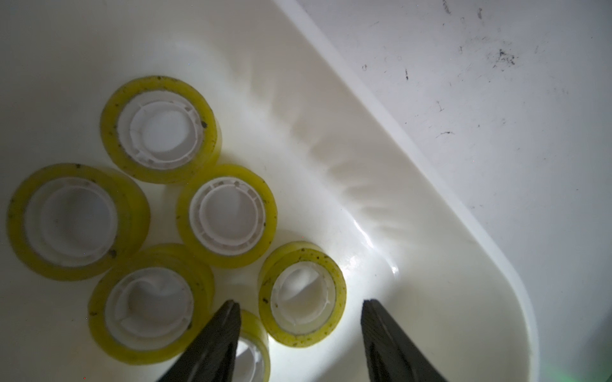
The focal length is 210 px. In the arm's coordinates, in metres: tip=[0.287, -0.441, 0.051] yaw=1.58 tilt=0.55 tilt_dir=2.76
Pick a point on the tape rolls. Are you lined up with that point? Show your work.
Tape rolls: at (226, 216)
Spot straight below the gripper: (291, 281)
Gap right in the picture ≈ -0.036 m
Gap up in the picture ≈ 0.037 m
Picture right, in the arm's axes = (cos(yaw), sin(yaw)) = (cos(1.58), sin(1.58)) = (-0.009, 1.000)
Picture up, in the arm's axes = (-sin(yaw), cos(yaw)) = (-1.000, -0.009)
Move = gap right · picture right + gap up · picture up = -0.036 · (-0.009, 1.000) + 0.037 · (-1.000, -0.009) = (-0.037, -0.036) m
New position = tip + move = (0.287, -0.441) + (-0.037, -0.036) = (0.250, -0.477) m
Length of the move = √((-0.037)² + (-0.036)²) = 0.052 m
Lined up (within 0.02 m)? 0.052 ≥ 0.02, so no
